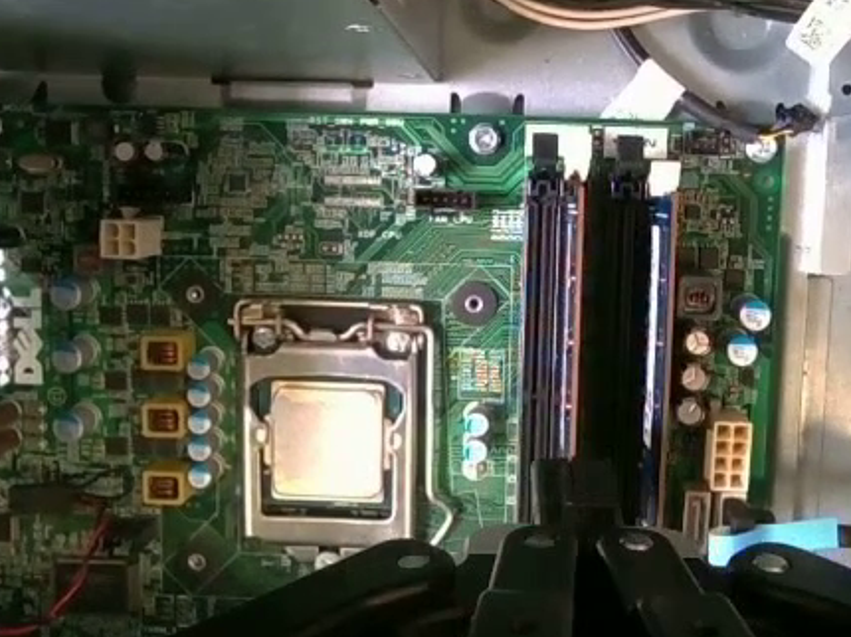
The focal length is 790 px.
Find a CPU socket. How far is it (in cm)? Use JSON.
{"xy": [339, 372], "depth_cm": 20.6}
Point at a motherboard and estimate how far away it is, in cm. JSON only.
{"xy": [202, 353], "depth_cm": 20.8}
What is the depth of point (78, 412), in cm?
20.9
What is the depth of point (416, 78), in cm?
20.0
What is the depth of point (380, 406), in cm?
20.6
